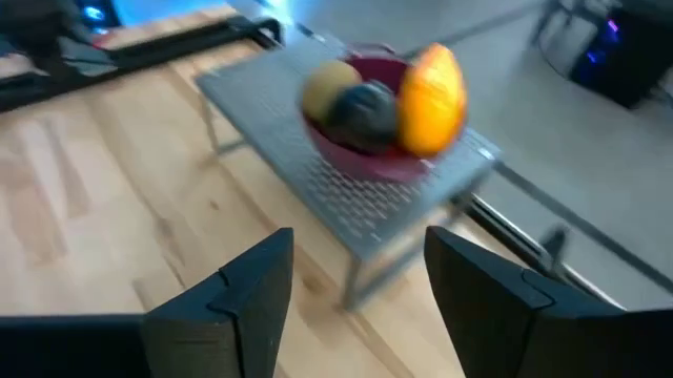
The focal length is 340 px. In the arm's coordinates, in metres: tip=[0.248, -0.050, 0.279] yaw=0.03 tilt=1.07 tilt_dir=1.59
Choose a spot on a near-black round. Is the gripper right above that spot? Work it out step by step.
Near-black round: pixel (363, 113)
Where the gripper would land: below the image
Error right in the image ≈ 0.010 m
Error up in the image ≈ 0.140 m
Image right, in the arm's axes = (cos(yaw), sin(yaw)) = (cos(0.03), sin(0.03)) = (1.000, 0.030)
Image up, in the arm's axes = (-sin(yaw), cos(yaw)) = (-0.030, 1.000)
Move = error right × image right + error up × image up = 0.010 × (1.000, 0.030) + 0.140 × (-0.030, 1.000) = (0.006, 0.140) m
Goal = tip + move = (0.248, -0.050) + (0.006, 0.140) = (0.254, 0.090) m
Length of the move = √(0.006² + 0.140²) = 0.140 m
Lined up (within 0.02 m)? 0.140 ≥ 0.02, so no
